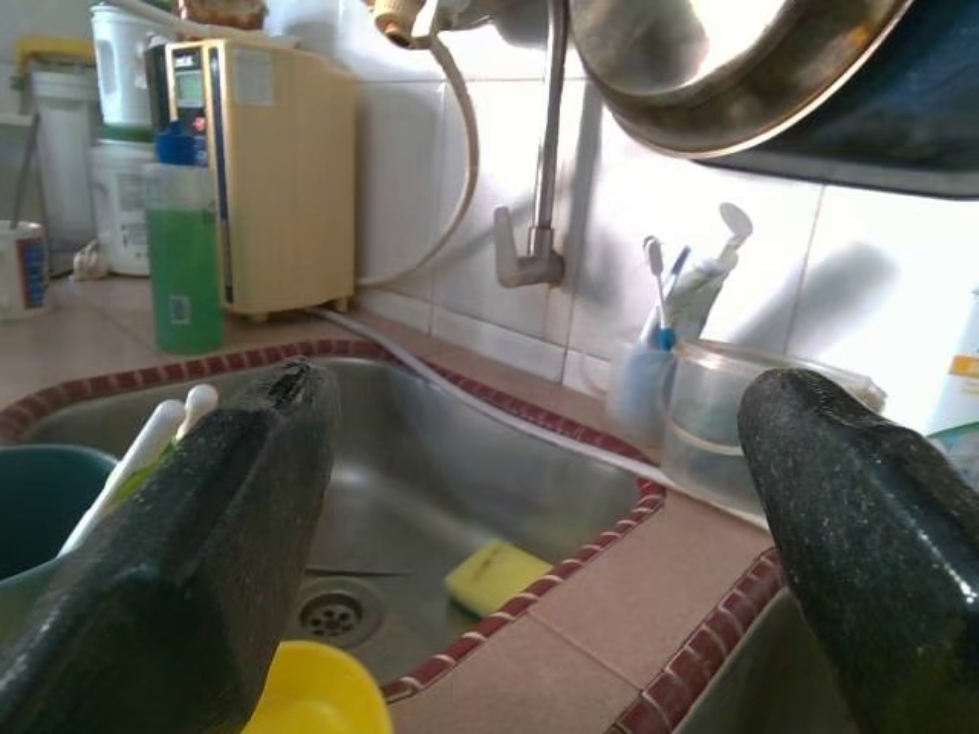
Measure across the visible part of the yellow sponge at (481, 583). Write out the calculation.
Physical size ~ 7.1 cm
Endpoints: (459, 601), (524, 551)
Size in pixels = sqrt((524 - 459)**2 + (601 - 551)**2) = 82 px
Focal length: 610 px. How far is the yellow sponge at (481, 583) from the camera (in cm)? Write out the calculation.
Depth = focal length * physical size / size in pixels = 610 * 7.1 / 82 = 52.8 cm
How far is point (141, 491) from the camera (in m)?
0.062
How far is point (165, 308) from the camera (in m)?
0.574
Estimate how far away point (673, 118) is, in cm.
42.9
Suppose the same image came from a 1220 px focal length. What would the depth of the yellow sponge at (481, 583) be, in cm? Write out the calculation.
Depth = focal length * physical size / size in pixels = 1220 * 7.1 / 82 = 105.6 cm
